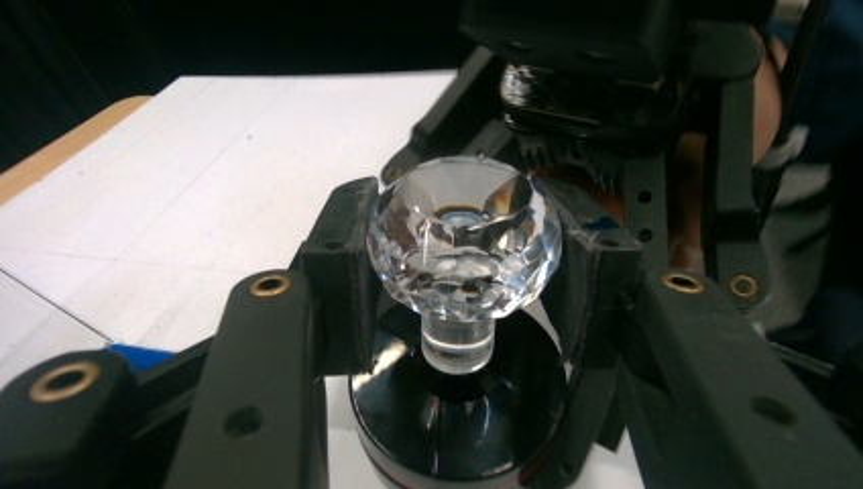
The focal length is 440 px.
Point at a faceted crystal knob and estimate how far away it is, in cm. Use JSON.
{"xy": [463, 243], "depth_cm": 7.8}
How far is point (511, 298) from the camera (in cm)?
7.9
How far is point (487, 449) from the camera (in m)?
0.10
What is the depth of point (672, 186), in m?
0.12
